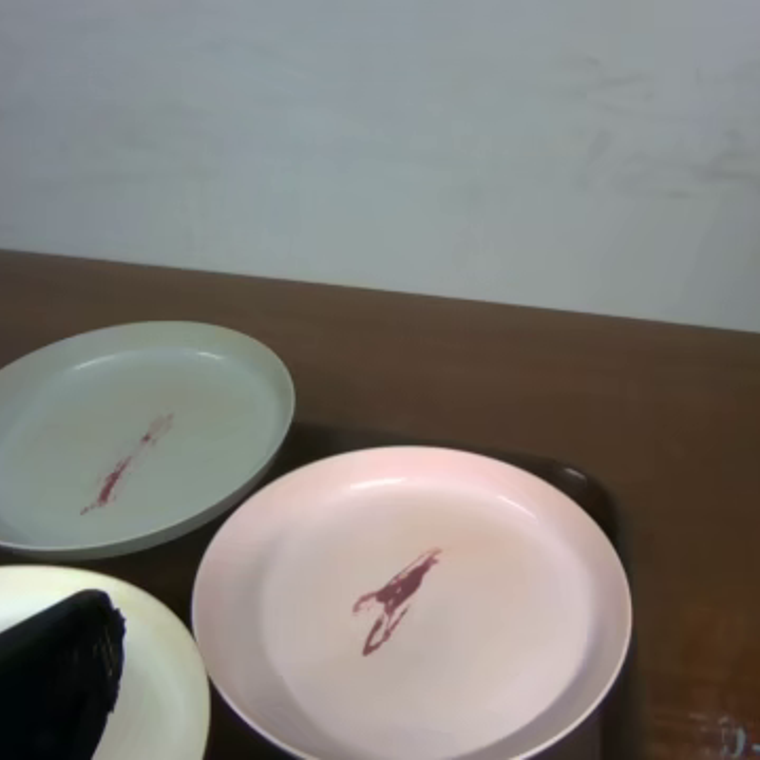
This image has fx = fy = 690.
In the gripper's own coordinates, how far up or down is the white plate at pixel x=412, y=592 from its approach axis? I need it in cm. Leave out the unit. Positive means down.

14.8

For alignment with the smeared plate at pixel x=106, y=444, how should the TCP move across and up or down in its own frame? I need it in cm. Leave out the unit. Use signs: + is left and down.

(19.2, 12.2)

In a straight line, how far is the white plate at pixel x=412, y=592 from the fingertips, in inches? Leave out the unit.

9.0

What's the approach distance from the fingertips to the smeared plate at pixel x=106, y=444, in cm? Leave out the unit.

26.0

